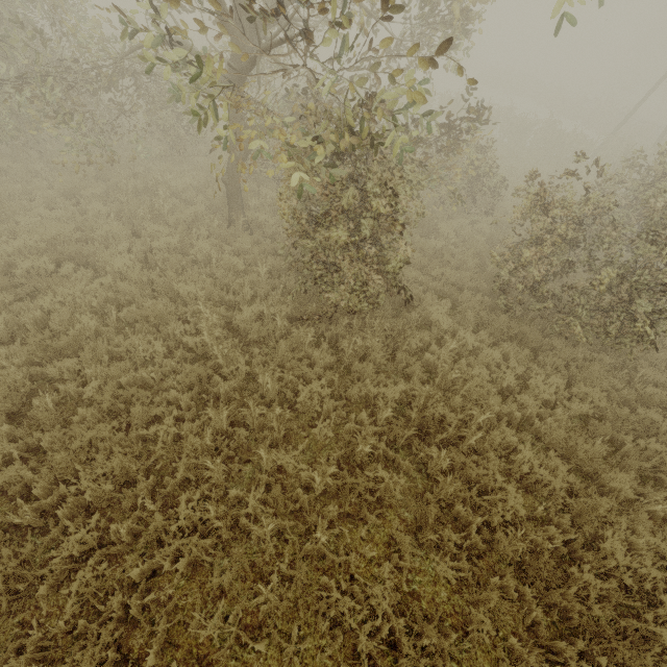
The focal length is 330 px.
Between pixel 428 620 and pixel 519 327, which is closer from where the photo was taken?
pixel 428 620

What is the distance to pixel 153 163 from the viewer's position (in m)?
12.1

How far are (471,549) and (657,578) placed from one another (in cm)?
236

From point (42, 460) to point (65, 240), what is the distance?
5499 millimetres

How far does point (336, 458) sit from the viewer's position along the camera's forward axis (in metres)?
5.41

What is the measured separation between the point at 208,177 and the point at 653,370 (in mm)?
13287

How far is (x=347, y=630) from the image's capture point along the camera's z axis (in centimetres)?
402

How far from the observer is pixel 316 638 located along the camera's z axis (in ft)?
12.9

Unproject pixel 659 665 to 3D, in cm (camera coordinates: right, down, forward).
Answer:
(392, 399, 401)

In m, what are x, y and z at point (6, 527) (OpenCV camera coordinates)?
(-4.19, 2.49, 4.28)

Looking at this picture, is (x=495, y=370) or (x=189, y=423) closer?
(x=189, y=423)

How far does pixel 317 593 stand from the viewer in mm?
4004

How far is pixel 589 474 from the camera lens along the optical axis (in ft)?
19.1

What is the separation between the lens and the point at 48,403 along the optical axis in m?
5.16

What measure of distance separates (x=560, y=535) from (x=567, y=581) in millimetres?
600

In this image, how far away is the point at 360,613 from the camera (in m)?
4.15

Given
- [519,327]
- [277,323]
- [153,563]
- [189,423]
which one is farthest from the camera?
[519,327]

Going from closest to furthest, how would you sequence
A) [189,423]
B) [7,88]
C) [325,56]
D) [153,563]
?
[153,563], [189,423], [7,88], [325,56]

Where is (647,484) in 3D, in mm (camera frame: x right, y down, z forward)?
(5388, 2582, 5719)

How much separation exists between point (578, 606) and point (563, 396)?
364 centimetres

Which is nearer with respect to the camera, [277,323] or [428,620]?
[428,620]

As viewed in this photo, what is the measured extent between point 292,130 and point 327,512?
17.5ft
